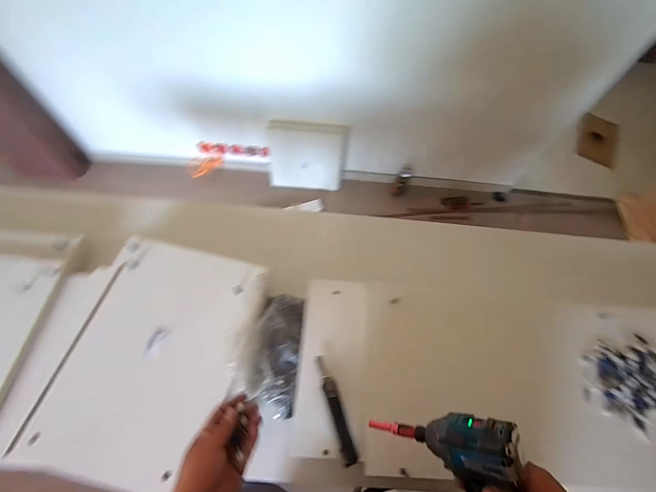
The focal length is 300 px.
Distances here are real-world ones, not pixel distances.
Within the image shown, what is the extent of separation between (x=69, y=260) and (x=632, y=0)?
2229 mm

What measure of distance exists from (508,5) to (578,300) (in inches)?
66.18

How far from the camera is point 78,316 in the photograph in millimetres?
697

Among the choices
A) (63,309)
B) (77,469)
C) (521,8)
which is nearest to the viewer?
(77,469)

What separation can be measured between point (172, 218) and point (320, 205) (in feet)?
3.646

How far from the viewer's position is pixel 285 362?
2.016 feet

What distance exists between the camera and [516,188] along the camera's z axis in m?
2.098

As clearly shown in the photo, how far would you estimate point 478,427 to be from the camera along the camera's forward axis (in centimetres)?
36.4

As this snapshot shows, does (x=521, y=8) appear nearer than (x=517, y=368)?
No

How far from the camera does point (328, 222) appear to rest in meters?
0.834

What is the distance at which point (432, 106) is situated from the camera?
2.117 metres

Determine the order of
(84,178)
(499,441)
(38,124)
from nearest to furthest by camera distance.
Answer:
(499,441) → (38,124) → (84,178)

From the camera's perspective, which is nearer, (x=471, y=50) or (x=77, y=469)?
(x=77, y=469)

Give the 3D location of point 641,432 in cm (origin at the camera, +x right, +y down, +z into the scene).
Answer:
(61.2, 36.5, 58.9)

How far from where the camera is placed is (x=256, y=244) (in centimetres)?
79.1

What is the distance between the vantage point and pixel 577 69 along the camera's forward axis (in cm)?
158.3

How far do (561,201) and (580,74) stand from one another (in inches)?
29.65

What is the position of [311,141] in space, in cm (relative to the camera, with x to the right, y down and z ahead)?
(-9.5, -60.2, 173.5)

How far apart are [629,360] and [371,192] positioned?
1396 millimetres

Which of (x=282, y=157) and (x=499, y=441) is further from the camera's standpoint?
(x=282, y=157)

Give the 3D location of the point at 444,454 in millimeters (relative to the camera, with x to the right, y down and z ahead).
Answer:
(146, 260, 377)

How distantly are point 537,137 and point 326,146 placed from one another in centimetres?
133.8

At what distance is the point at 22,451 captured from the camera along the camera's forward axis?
53.0cm
